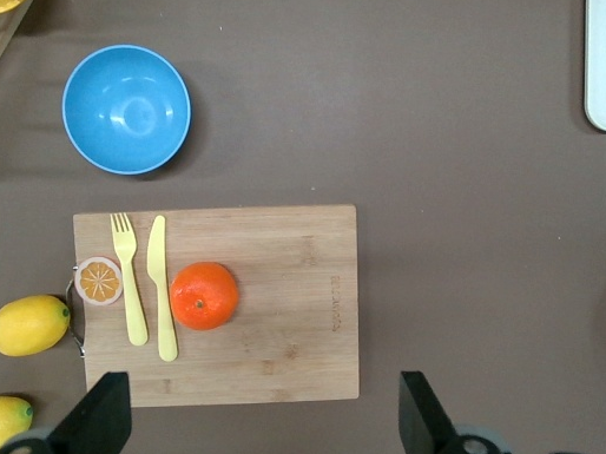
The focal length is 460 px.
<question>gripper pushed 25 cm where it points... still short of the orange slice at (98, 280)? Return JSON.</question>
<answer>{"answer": true}</answer>
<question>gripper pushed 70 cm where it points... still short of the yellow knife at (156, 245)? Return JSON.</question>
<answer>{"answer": false}</answer>
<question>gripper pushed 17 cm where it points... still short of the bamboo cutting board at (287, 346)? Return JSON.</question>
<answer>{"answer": true}</answer>
